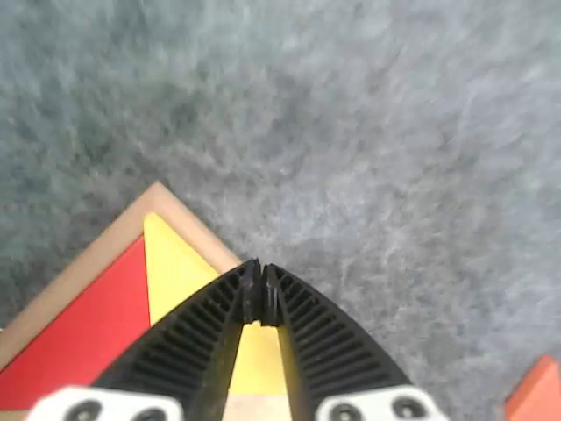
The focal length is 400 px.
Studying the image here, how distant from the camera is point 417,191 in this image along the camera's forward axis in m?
0.166

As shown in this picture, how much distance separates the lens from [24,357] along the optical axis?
15.3cm

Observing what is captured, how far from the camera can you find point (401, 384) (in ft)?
0.264

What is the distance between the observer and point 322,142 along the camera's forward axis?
159 millimetres

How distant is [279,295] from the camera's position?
0.114 metres

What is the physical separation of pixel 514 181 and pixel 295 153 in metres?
0.095

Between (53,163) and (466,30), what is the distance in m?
0.168

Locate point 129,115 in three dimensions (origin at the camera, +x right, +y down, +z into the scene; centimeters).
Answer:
(-5.5, -3.4, 15.0)

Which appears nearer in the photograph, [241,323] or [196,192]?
[241,323]

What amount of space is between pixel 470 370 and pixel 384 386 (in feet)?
0.420

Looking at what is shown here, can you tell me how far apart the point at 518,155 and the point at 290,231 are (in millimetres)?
102

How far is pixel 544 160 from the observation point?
0.560 feet

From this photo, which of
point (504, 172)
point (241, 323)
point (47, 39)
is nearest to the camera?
point (241, 323)

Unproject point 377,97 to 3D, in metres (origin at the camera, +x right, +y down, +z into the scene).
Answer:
(0.040, -0.043, 0.159)

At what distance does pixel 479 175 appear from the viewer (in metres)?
0.168

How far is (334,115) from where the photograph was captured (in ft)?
0.518

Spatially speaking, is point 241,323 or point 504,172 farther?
point 504,172

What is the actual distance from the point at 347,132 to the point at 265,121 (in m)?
0.033

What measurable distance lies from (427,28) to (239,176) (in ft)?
0.307

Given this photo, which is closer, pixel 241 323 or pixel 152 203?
pixel 241 323

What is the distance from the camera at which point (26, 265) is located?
154 millimetres

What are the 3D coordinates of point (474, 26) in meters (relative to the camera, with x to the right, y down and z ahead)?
(0.079, -0.071, 0.158)

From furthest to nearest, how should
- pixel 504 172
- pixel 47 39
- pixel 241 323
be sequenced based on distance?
pixel 504 172, pixel 47 39, pixel 241 323
